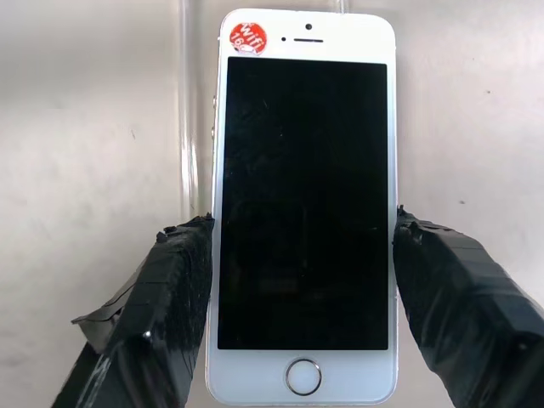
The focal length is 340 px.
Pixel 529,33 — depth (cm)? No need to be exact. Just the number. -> 12
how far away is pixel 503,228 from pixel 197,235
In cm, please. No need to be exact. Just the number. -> 10
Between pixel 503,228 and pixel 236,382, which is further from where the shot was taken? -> pixel 503,228
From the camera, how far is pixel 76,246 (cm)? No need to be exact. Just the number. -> 11
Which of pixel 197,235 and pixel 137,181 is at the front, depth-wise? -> pixel 197,235
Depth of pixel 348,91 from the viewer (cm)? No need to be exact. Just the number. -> 10
